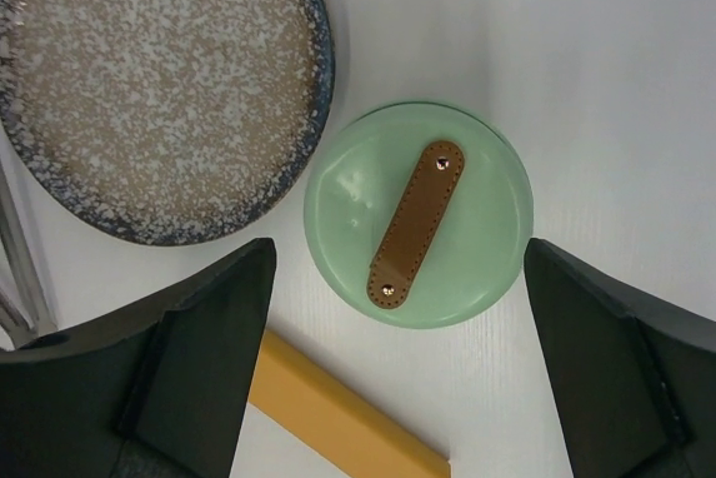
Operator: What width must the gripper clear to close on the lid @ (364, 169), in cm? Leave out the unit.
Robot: 10
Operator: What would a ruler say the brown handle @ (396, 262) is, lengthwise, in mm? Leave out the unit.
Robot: 82
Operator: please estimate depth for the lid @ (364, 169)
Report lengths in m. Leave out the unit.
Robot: 0.22
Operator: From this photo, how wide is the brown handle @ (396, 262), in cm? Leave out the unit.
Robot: 2
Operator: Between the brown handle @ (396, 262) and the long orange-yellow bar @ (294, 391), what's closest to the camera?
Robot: brown handle
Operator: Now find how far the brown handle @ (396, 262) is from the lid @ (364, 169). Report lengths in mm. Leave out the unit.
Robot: 44
